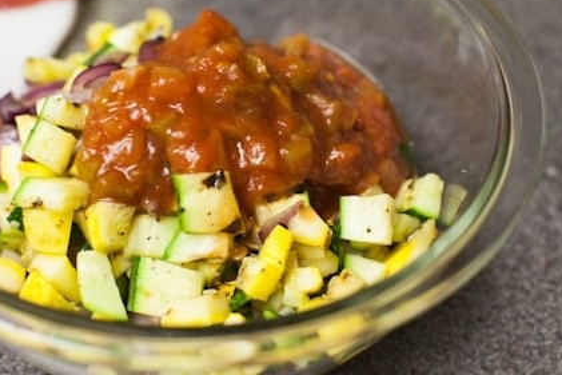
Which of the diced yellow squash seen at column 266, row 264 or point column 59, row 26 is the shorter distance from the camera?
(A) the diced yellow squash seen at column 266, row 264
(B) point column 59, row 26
(A)
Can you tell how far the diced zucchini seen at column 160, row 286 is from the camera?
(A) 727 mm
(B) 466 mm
(B)
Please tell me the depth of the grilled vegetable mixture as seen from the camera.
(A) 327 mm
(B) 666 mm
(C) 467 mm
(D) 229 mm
(C)
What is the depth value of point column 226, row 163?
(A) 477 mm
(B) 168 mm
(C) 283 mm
(A)
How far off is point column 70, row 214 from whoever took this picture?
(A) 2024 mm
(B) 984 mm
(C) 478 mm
(C)
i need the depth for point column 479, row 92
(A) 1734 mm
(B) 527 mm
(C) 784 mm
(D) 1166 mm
(B)
